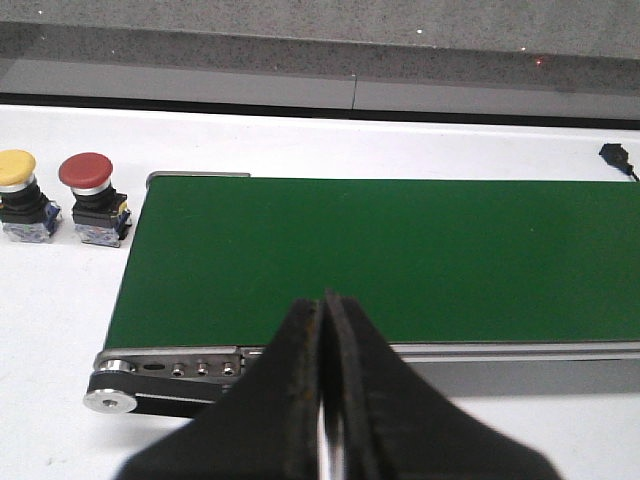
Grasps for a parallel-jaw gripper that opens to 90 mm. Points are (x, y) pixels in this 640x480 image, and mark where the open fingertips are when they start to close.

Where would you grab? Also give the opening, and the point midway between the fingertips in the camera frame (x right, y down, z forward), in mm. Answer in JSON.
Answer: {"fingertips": [[54, 207], [134, 186]], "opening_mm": 61, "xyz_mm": [-182, -17, 399]}

